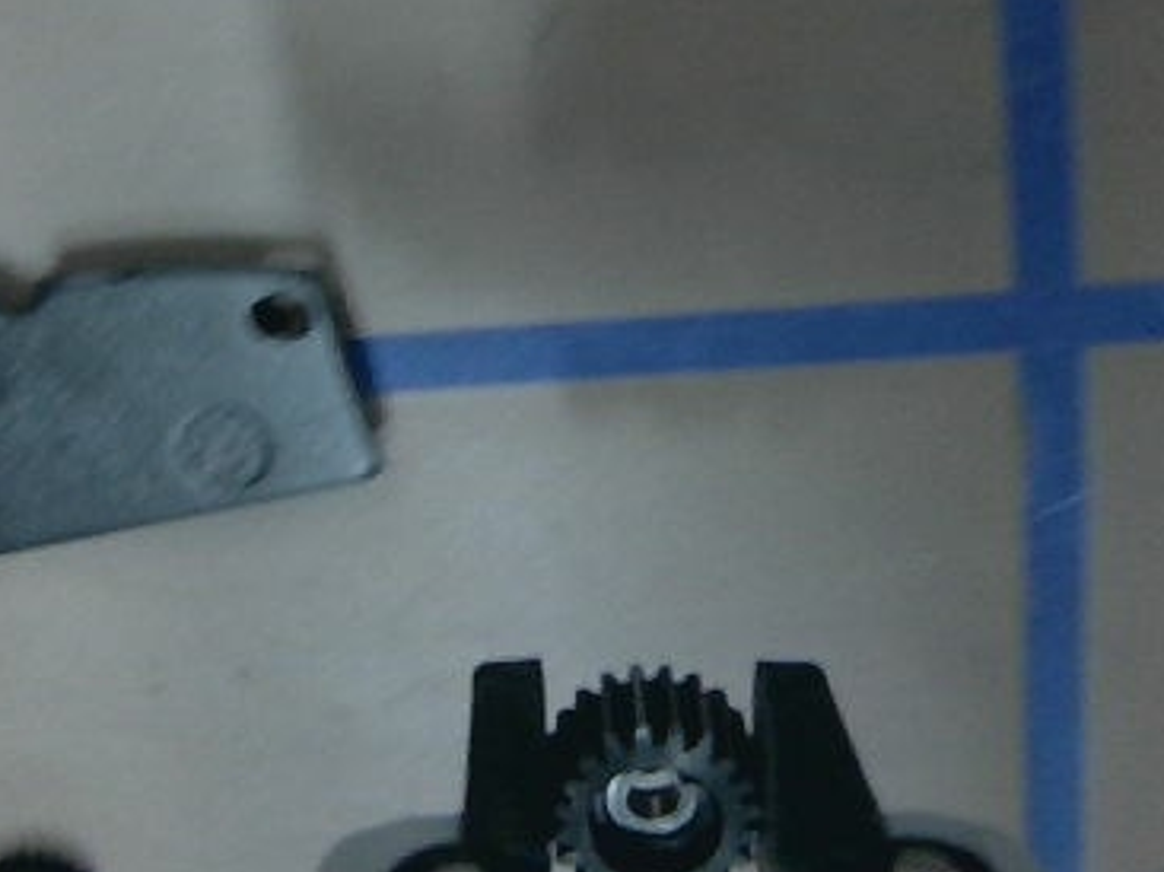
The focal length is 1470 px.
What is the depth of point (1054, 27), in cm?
21.1
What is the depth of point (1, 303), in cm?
21.7
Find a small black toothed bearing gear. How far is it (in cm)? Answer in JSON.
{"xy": [647, 835], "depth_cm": 12.3}
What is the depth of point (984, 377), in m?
0.23
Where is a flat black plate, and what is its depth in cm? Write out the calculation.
Pixel: (77, 412)
Opposite edges: (40, 279), (94, 537)
Span in the image = √((94 − 40)² + (537 − 279)²) = 264 px
True span ≈ 4.1 cm
Depth = focal length × true span / span in the image = 1470 × 4.1 / 264 = 22.8 cm
